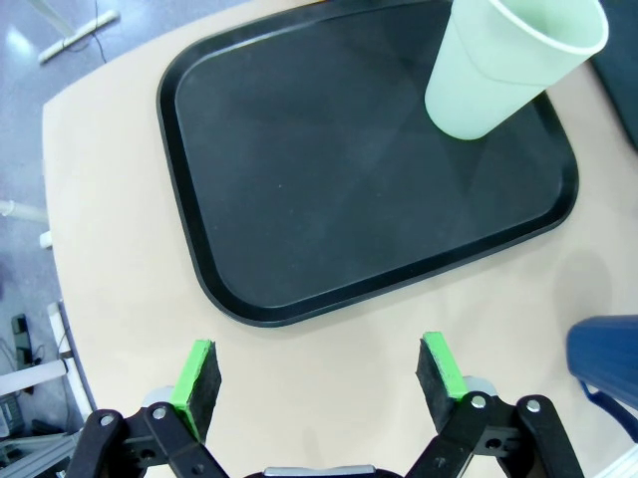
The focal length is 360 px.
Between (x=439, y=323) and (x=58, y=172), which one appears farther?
(x=58, y=172)

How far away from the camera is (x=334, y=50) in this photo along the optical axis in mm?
291

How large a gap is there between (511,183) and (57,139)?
1.463ft

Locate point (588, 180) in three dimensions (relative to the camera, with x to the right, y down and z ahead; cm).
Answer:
(26.5, -6.3, 27.8)

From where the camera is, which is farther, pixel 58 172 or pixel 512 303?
pixel 58 172

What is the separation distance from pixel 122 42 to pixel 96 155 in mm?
1428

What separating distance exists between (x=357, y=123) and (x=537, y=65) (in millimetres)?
162

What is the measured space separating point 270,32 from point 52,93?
1.616 metres

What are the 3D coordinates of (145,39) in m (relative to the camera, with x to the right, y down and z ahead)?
(-0.746, -0.891, 1.255)

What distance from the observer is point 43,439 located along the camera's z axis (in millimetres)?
909

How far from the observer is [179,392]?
104mm

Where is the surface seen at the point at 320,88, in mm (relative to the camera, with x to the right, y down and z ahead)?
(2, -134, 288)

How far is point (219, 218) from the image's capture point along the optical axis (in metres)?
0.281

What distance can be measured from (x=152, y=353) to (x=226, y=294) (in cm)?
9.0

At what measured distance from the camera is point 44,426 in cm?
103.5

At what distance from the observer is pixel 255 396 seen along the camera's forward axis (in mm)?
273

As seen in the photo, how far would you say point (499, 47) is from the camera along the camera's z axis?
0.146m

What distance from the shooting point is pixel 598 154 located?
28.0cm

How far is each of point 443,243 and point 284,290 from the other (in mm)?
130

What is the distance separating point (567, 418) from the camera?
0.261m
